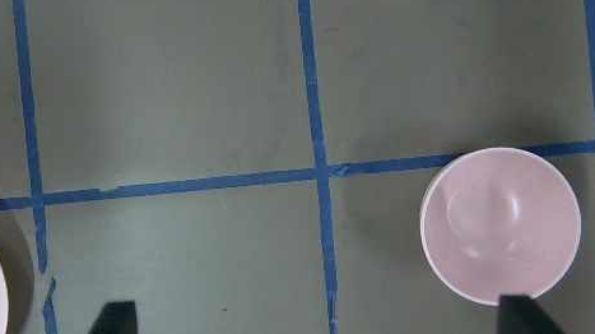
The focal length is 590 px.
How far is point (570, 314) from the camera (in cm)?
49.4
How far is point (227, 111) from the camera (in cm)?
49.8
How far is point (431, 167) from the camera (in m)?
0.495
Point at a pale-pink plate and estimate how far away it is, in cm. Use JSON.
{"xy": [501, 218], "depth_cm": 49.1}
